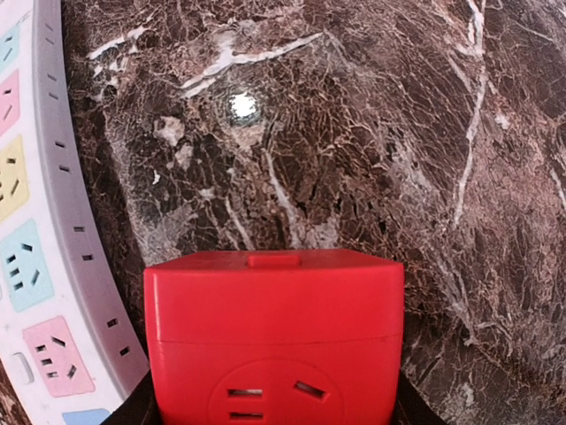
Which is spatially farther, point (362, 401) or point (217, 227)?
point (217, 227)

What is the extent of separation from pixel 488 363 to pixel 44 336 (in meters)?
0.205

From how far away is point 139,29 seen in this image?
0.133m

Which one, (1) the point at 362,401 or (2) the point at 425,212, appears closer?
(1) the point at 362,401

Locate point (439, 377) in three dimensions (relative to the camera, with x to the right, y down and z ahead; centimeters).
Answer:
(7.7, 7.6, 11.3)

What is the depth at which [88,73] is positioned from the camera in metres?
0.134

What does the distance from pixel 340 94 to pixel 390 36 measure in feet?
0.144

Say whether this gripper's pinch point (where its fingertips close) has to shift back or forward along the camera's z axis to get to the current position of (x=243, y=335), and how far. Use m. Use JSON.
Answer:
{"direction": "back", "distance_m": 0.036}

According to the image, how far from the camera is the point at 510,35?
118 mm

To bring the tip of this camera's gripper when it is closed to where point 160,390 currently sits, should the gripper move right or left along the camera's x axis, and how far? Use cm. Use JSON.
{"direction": "left", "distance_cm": 2.6}

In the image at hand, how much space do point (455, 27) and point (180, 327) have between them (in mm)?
181

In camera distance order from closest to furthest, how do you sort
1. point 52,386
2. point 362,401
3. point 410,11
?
point 362,401
point 52,386
point 410,11

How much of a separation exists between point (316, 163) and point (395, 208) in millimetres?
38

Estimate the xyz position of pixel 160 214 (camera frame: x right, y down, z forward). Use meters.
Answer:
(-0.050, 0.001, 0.126)

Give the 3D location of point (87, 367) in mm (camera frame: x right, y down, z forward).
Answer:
(-74, 61, 94)

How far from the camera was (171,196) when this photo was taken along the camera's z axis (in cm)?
12.6

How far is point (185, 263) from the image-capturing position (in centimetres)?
7.1

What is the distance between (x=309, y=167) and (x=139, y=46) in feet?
0.362

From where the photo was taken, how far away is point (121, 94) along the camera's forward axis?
131mm

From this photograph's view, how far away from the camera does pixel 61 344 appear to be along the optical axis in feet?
0.313

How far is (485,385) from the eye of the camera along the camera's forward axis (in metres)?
0.110

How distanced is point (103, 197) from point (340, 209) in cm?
10.9

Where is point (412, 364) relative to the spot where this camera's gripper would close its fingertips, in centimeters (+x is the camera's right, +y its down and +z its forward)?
(6.1, 1.5, 2.1)

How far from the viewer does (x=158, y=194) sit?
4.97 inches

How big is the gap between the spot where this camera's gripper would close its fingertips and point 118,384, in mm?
62

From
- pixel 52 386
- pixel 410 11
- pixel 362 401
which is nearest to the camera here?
pixel 362 401

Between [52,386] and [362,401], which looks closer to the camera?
[362,401]
